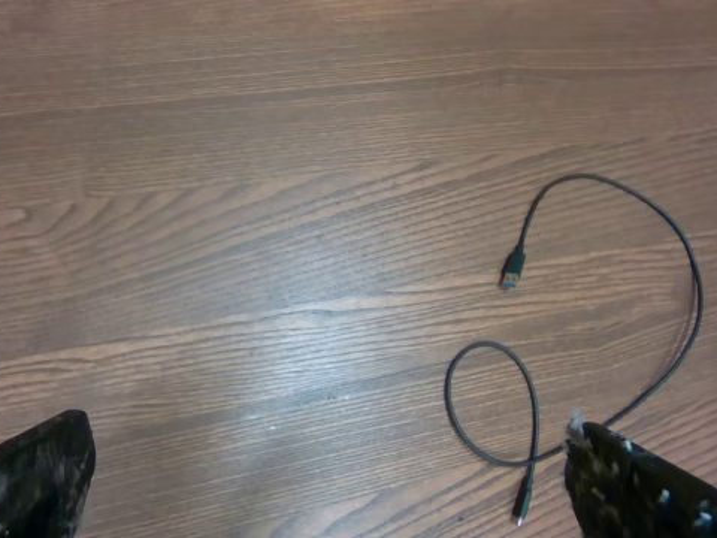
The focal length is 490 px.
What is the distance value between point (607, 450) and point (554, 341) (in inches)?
16.20

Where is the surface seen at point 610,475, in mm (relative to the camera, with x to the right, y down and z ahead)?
(43, 35, 84)

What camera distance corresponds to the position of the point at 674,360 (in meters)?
0.494

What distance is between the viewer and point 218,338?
39.9cm

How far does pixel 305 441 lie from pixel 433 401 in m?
0.117

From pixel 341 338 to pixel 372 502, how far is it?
135 millimetres

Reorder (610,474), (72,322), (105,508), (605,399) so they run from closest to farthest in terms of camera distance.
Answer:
(610,474) < (105,508) < (72,322) < (605,399)

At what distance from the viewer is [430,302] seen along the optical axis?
0.451m

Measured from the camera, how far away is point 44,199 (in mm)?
396

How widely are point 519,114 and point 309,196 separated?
0.835ft

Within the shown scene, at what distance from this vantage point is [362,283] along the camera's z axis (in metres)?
0.441

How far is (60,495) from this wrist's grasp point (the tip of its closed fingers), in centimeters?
4.9

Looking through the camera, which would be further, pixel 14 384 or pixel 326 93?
pixel 326 93

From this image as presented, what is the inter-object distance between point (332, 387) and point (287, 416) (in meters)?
0.044

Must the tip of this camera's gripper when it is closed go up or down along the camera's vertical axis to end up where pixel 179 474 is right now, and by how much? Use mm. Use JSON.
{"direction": "down", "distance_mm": 124}

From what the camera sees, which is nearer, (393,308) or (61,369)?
(61,369)

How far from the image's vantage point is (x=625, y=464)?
0.263 feet

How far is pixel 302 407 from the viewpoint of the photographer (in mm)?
400

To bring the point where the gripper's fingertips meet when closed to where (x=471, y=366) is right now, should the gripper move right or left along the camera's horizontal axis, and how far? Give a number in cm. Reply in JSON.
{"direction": "right", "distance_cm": 10.6}

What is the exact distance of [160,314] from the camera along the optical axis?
0.394 metres

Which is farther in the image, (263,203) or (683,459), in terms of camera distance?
(683,459)

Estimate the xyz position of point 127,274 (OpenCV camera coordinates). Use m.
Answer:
(-0.193, 0.004, 0.396)

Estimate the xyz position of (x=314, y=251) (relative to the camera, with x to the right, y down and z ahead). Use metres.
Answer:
(-0.040, -0.016, 0.438)

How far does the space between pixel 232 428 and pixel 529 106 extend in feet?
1.468

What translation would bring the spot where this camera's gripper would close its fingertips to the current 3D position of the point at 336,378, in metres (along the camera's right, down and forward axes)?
(-0.014, 0.059, 0.318)

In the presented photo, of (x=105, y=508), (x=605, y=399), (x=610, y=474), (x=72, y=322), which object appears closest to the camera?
(x=610, y=474)

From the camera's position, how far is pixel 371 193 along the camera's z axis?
0.467 meters
